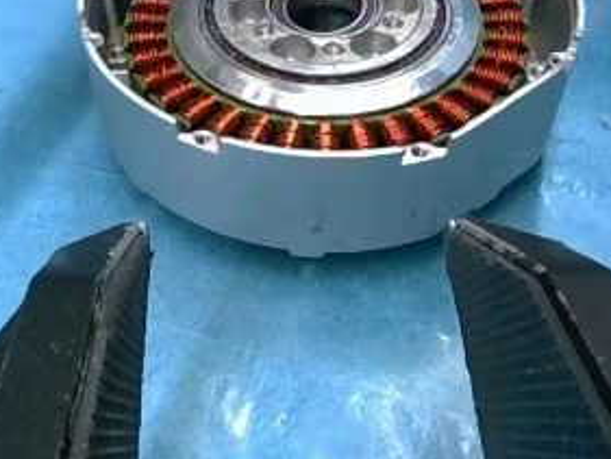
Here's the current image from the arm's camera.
- nearer to lens (pixel column 409, row 270 / pixel column 81, row 414): pixel column 81, row 414
- estimated depth of pixel column 431, row 368 (inches): 5.6
- real distance pixel column 81, row 414 to pixel column 359, row 320 (inches): 3.3
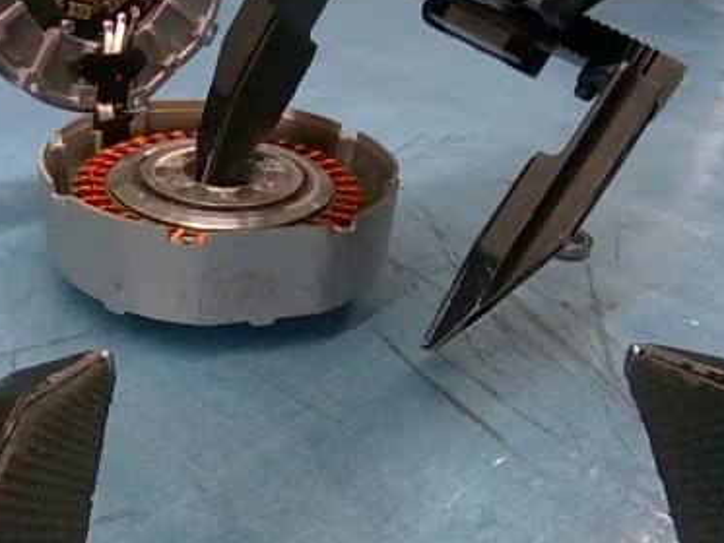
- nearer to lens (pixel column 346, row 518 / pixel column 162, row 332): pixel column 346, row 518
- estimated depth of the motor housing near column 218, row 223 (inches): 7.1
- real distance the motor housing near column 218, row 223 to pixel column 286, row 501 (inches): 2.7
